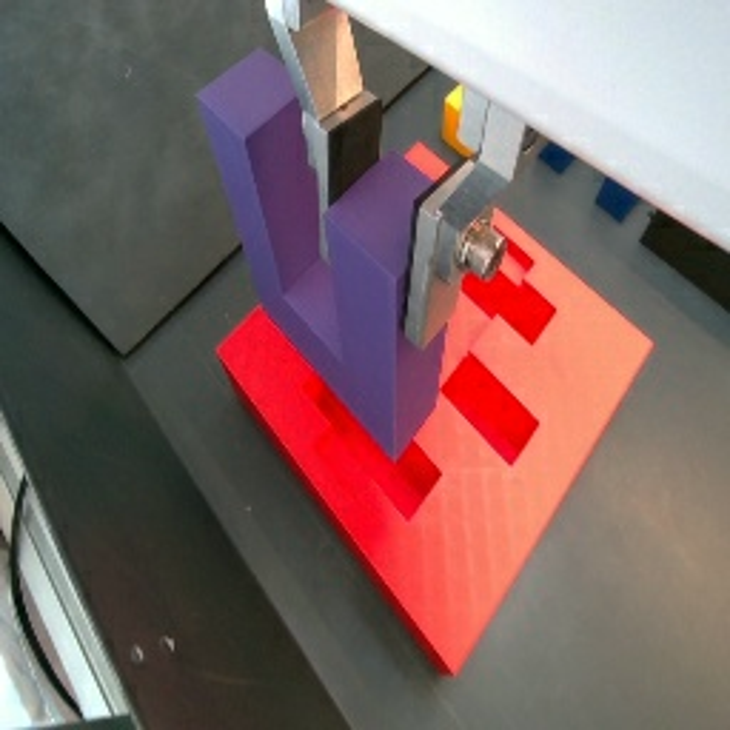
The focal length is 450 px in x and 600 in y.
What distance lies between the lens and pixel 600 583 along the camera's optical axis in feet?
1.030

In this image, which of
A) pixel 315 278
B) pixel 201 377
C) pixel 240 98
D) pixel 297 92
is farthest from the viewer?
pixel 201 377

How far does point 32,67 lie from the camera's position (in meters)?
0.336

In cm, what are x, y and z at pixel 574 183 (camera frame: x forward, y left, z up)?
(45.1, -22.2, 14.1)

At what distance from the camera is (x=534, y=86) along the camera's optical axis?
71 mm

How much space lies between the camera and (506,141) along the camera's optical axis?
10.1 centimetres

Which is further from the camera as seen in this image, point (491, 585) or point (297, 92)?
point (491, 585)

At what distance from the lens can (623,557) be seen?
1.050 feet

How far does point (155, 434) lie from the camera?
0.352m

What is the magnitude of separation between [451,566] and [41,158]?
0.378 m

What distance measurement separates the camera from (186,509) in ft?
1.024

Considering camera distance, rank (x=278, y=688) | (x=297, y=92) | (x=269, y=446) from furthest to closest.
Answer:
(x=269, y=446)
(x=278, y=688)
(x=297, y=92)

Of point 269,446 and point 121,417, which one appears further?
point 269,446

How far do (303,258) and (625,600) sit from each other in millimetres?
284

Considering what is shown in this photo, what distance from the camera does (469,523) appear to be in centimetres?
28.1

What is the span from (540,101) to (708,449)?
0.378 metres

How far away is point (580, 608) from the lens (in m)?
0.309

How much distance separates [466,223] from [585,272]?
356 mm

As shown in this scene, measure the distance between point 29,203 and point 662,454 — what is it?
516 millimetres

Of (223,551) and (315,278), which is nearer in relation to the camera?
(315,278)

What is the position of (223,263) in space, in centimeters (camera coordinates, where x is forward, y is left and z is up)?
(43.0, 12.8, 7.5)

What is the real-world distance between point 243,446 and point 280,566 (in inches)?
3.11

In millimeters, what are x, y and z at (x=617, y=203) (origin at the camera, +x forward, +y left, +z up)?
(425, -250, 118)
